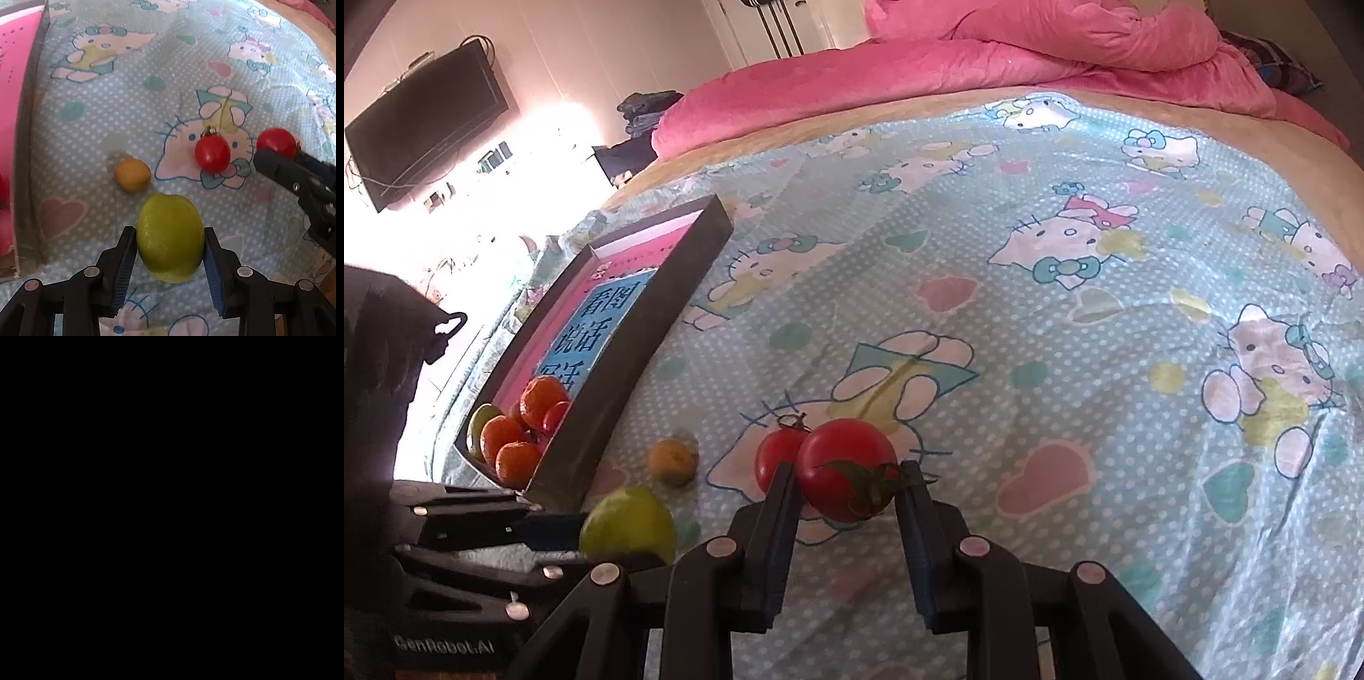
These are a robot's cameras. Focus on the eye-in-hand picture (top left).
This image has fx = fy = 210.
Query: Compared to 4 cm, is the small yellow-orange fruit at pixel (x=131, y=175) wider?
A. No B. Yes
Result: A
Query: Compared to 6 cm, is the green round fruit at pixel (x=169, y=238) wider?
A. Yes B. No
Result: B
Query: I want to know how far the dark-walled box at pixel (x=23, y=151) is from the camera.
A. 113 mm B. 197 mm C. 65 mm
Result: A
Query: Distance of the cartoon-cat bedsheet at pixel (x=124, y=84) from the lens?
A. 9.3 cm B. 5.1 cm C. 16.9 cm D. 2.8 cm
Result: C
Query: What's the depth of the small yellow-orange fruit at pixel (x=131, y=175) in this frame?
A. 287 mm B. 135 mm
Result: B
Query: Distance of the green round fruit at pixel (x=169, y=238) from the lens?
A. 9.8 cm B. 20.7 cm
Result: A
